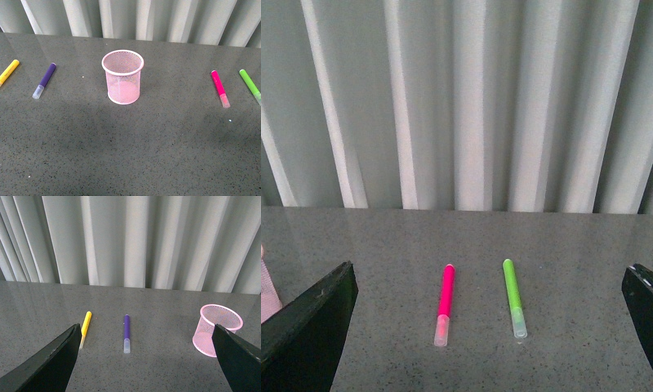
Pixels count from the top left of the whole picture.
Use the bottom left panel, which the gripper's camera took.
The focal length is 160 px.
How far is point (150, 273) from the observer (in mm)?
675

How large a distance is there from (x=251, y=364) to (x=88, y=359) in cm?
35.2

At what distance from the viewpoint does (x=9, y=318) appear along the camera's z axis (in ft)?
1.587

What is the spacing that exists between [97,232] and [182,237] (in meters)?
0.299

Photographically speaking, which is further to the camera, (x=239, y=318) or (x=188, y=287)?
(x=188, y=287)

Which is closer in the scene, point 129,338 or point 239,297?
point 129,338

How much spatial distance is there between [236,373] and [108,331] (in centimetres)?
38.9

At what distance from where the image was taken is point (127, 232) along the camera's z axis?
0.567 metres

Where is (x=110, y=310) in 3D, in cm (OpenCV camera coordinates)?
(-6.6, 4.6, 53.3)

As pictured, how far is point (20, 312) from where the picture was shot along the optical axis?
0.508m

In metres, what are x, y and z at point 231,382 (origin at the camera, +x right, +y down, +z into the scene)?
(0.053, 0.045, 0.084)

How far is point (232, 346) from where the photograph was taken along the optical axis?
8.2cm

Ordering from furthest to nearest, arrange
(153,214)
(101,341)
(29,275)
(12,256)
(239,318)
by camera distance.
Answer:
(29,275) → (12,256) → (153,214) → (101,341) → (239,318)

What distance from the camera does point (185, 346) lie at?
0.413 m

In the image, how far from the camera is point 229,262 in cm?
61.0

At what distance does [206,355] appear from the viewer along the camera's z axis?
0.393m

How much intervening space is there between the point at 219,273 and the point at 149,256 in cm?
29.5
